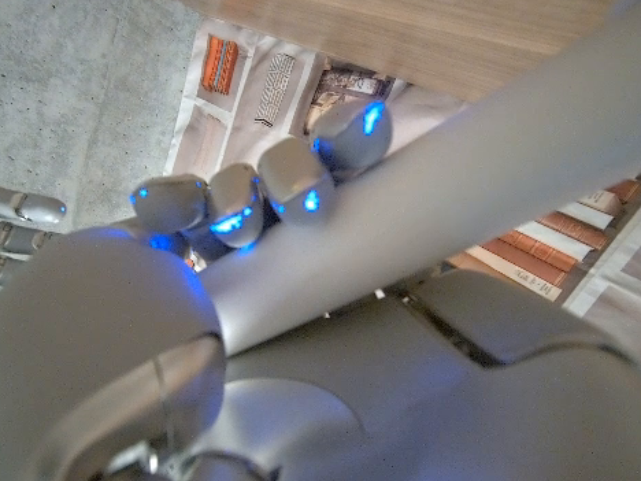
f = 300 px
Where along the depth axis is the pipe at [454, 199], counting from the camera? Tell me briefly. The depth of the pipe at [454, 199] is 7.6 centimeters.
